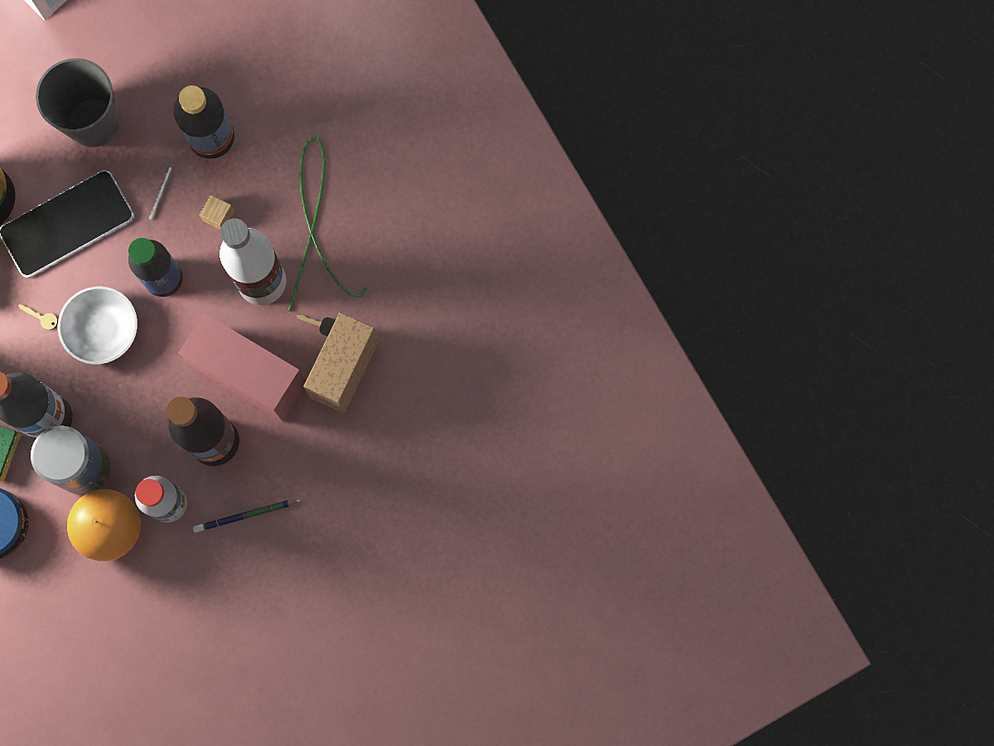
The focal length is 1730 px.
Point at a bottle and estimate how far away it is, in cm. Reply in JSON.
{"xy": [202, 430], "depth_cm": 191.3}
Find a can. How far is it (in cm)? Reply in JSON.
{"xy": [70, 460], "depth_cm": 195.5}
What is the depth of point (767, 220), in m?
2.868
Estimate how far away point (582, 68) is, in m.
2.915
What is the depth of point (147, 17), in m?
2.180
